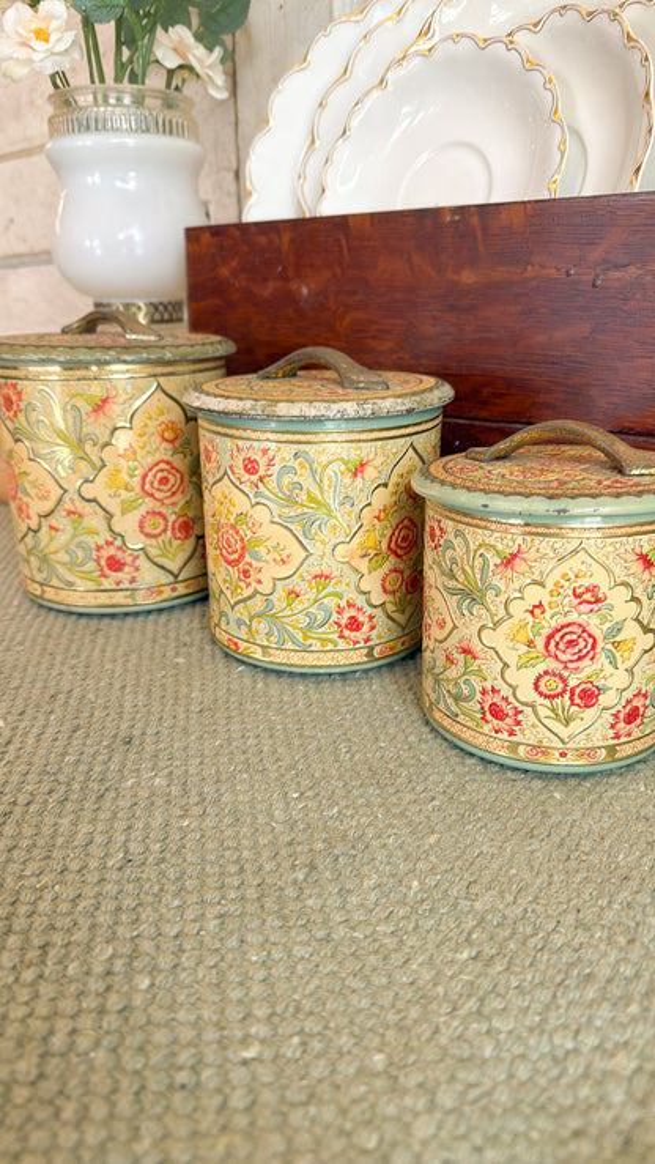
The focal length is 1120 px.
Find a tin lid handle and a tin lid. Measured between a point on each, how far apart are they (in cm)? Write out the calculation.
Tin lid handle: pixel (326, 359), depth ~ 52.9 cm
Tin lid: pixel (320, 391), depth ~ 51.7 cm
Difference in the image plane ~ 1.7 cm
Depth difference = 52.9 - 51.7 = 1.2 cm
Straight-line distance = sqrt(difference in the image plane**2 + depth difference**2) = sqrt(1.7**2 + 1.2**2) = 2.1 cm
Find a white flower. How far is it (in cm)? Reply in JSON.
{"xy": [191, 59], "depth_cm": 70.2}
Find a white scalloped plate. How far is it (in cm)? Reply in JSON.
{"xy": [451, 131], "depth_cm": 63.0}
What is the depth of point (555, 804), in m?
0.45
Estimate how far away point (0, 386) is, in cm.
58.9
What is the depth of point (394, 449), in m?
0.51
